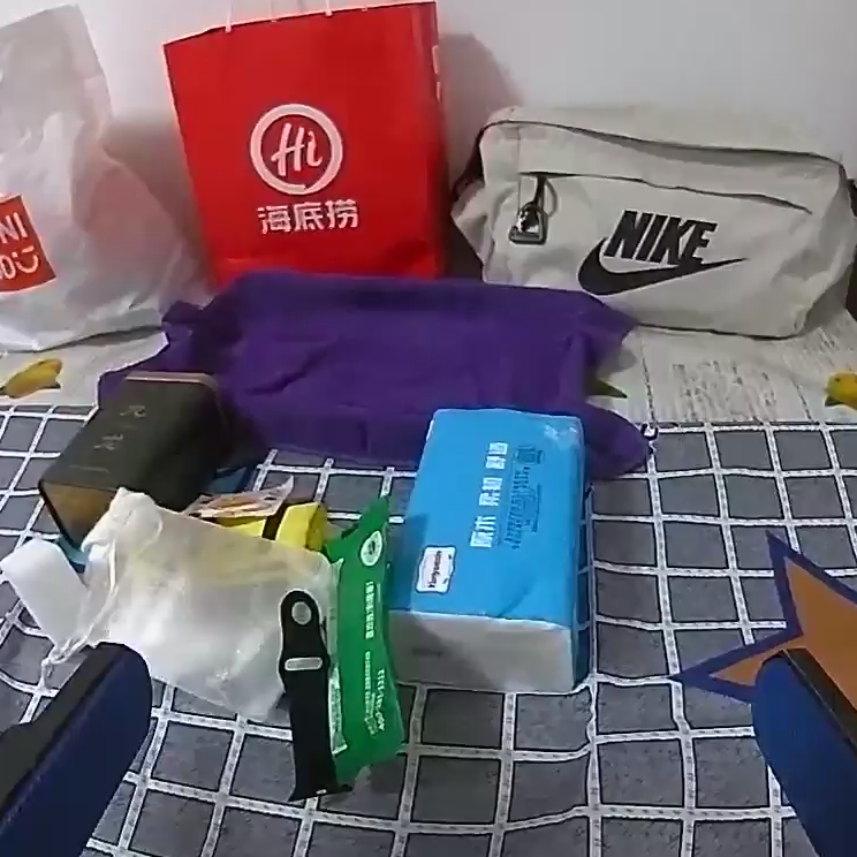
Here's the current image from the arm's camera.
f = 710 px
Measured in real life, the narrower of the blue tissue pack and the Miniso plastic bag located at (63, 242) is the blue tissue pack.
Vertical direction in the photo, the purple cloth located at (344, 366) to the red paper bag located at (312, 122): up.
In the image, the grey Nike pouch is, relative to the Miniso plastic bag located at (63, 242), on the right.
The side of the image the purple cloth located at (344, 366) must move toward to reach the Miniso plastic bag located at (63, 242) is the left.
To place the Miniso plastic bag located at (63, 242) at the red paper bag located at (312, 122), the robot would have to move it horizontally to the right in the image.
